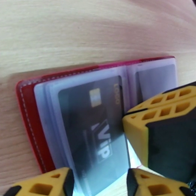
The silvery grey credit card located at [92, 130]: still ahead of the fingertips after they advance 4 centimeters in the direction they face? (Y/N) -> N
